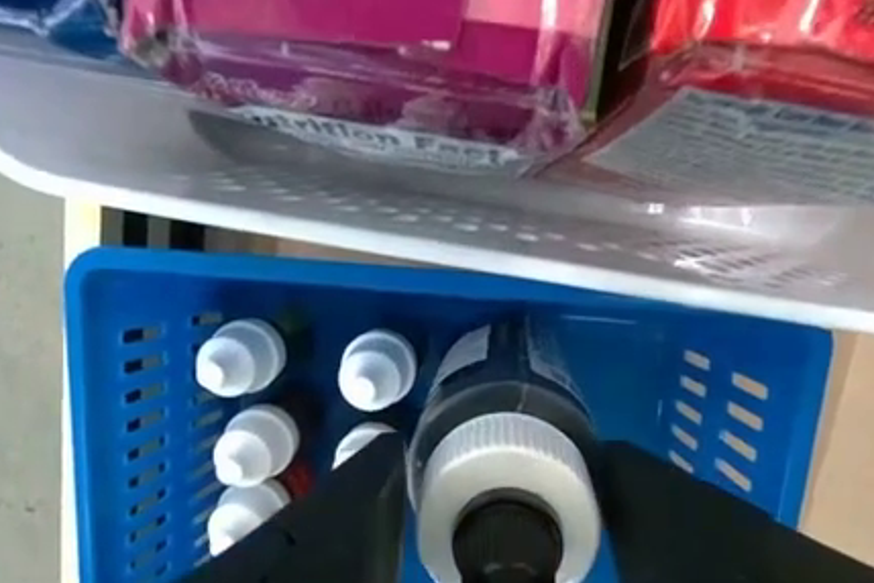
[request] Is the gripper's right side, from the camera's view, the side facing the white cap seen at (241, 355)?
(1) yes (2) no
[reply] 2
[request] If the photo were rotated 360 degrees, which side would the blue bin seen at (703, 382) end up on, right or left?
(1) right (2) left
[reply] 1
